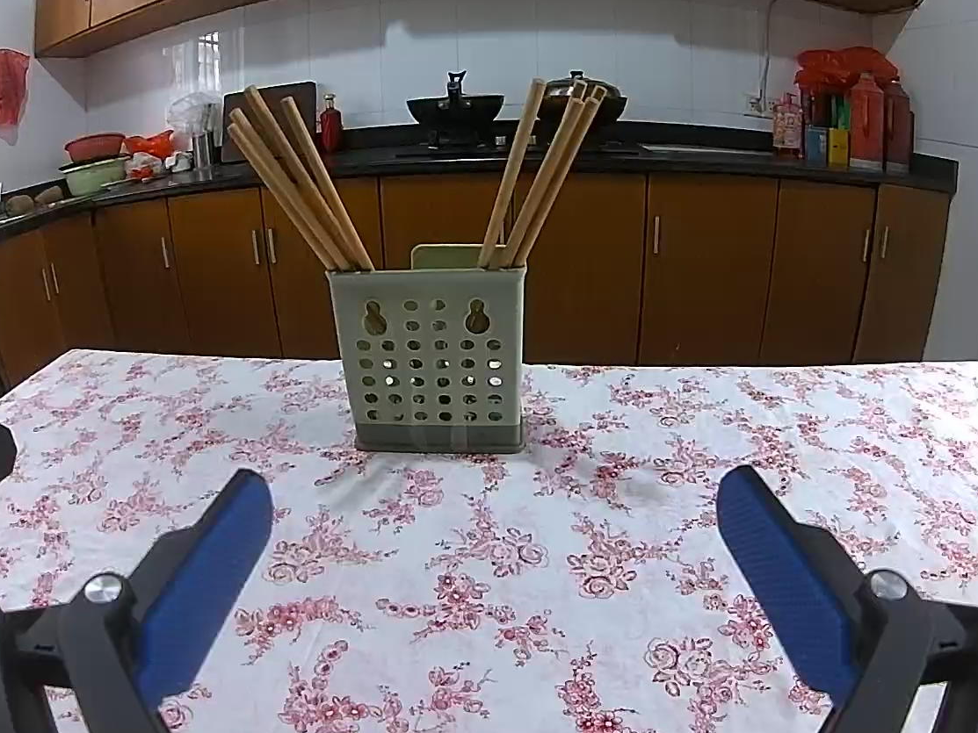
For the grey-green perforated utensil holder, the width is 0.13 m.
Of the grey-green perforated utensil holder and the cloth at [515, 673], the camera is closer to the cloth.
